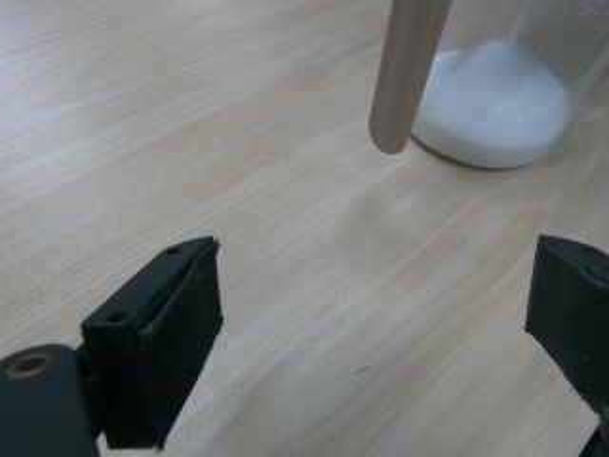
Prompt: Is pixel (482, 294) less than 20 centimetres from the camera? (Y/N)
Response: Y

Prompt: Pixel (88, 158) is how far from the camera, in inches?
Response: 7.1 inches from the camera.

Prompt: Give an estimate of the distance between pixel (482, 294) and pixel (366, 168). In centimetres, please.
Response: ~7.1 centimetres

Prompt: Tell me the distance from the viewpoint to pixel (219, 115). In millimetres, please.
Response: Maybe 198 millimetres.

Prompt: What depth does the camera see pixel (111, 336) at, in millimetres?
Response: Somewhere near 65 millimetres.

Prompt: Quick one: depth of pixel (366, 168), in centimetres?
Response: Estimated at 17.8 centimetres.

